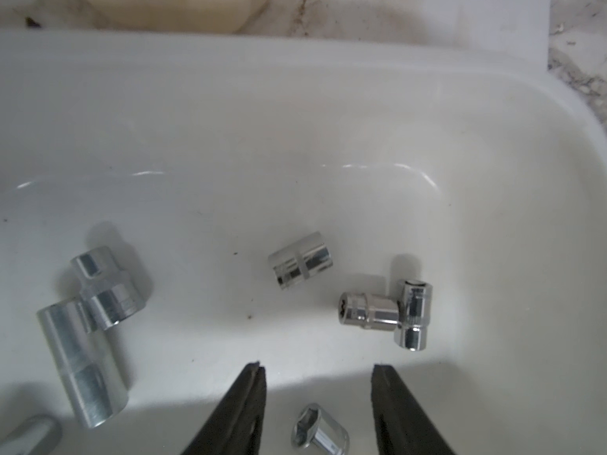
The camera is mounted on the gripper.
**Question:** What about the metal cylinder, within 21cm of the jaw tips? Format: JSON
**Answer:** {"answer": true}

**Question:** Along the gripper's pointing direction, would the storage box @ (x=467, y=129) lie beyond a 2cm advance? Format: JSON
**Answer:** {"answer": true}

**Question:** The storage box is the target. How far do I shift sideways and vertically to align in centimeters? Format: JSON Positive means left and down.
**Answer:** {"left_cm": -5.2, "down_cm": -7.5}

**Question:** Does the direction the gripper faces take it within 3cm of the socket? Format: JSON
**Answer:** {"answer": false}

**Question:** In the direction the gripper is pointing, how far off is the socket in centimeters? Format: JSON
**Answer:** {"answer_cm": 1.1}

